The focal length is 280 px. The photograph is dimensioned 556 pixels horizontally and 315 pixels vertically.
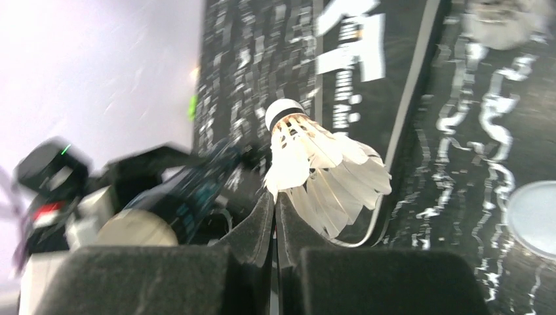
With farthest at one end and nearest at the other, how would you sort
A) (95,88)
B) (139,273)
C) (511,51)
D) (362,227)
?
(95,88)
(362,227)
(511,51)
(139,273)

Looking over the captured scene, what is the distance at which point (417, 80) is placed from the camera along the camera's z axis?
31.5cm

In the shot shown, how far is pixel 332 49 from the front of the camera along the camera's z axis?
408mm

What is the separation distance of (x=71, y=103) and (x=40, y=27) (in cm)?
16.6

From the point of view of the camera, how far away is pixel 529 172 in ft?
0.827

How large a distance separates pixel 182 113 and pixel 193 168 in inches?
20.87

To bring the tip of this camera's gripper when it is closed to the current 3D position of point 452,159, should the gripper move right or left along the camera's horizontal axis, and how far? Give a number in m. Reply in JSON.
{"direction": "right", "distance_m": 0.187}

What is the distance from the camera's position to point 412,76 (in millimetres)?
320

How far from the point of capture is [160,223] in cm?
23.4

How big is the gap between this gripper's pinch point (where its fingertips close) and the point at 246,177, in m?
0.459

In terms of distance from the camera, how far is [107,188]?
0.341 metres

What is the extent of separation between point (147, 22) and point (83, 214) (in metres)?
0.621

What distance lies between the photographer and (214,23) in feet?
2.370

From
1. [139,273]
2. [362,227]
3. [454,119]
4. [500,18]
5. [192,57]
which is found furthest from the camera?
[192,57]

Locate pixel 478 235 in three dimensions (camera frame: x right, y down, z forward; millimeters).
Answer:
(201, 75, 281)

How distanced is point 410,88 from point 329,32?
160mm

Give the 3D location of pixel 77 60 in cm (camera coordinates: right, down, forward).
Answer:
(-47.5, -23.7, 66.0)

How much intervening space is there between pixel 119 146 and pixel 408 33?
0.723 metres

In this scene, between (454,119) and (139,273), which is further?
(454,119)

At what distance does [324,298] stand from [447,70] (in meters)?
0.346

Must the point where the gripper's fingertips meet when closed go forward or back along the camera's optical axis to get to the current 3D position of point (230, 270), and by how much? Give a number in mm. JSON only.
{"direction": "back", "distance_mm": 112}

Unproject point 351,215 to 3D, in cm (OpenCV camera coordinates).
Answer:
(4.0, 3.0, 15.6)

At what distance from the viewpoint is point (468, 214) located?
28.8cm

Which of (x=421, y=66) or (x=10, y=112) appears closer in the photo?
(x=421, y=66)

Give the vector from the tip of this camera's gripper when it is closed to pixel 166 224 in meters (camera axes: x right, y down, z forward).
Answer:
(-0.092, 0.033, 0.087)

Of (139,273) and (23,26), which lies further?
(23,26)

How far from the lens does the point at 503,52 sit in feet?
0.874
